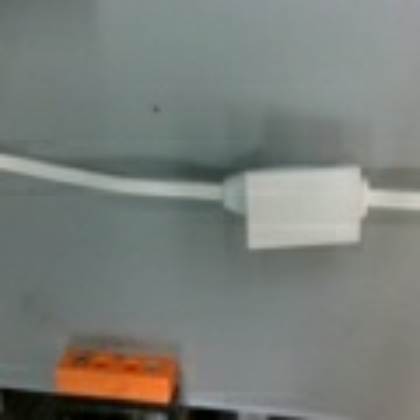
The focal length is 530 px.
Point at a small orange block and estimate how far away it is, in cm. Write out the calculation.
Location: (106, 376)
Opposite edges: (57, 369), (176, 382)
Apparent size = sqrt((176 - 57)^2 + (382 - 369)^2) = 120 px
Physical size: about 5.9 cm
Depth = focal length * physical size / apparent size = 530 * 5.9 / 120 = 26.1 cm
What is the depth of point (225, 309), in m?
0.252
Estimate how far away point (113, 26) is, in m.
0.213
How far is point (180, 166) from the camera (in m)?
0.230
